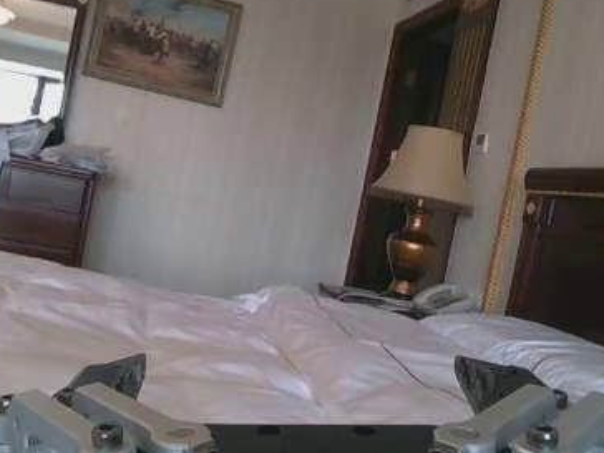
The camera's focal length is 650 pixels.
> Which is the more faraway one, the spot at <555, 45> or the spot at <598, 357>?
the spot at <555, 45>
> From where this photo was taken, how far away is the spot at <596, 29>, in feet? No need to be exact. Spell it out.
seven feet
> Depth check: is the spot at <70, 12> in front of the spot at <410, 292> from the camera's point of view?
no
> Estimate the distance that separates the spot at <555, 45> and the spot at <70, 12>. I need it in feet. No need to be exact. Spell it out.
eight feet
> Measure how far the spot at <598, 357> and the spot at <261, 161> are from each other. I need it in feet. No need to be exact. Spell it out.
nine feet
